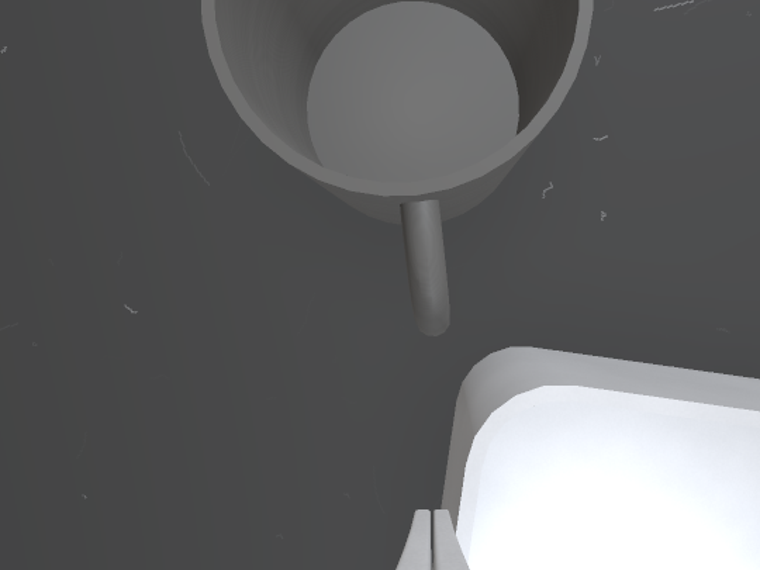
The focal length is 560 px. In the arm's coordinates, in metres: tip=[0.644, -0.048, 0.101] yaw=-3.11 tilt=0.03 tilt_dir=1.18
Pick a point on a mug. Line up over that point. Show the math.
Mug: pixel (400, 78)
Spot straight below the gripper: (433, 419)
Error right in the picture ≈ -0.011 m
Error up in the picture ≈ 0.130 m
Picture right, in the arm's axes = (cos(yaw), sin(yaw)) = (cos(-3.11), sin(-3.11)) = (-1.000, -0.032)
Picture up, in the arm's axes = (-sin(yaw), cos(yaw)) = (0.032, -1.000)
Move = error right · picture right + error up · picture up = -0.011 · (-1.000, -0.032) + 0.130 · (0.032, -1.000) = (0.015, -0.130) m
Goal = tip + move = (0.644, -0.048) + (0.015, -0.130) = (0.659, -0.178) m
Distance to move = √(0.015² + (-0.130)²) = 0.131 m
Lined up before the move (within 0.02 m)? 0.131 ≥ 0.02, so no
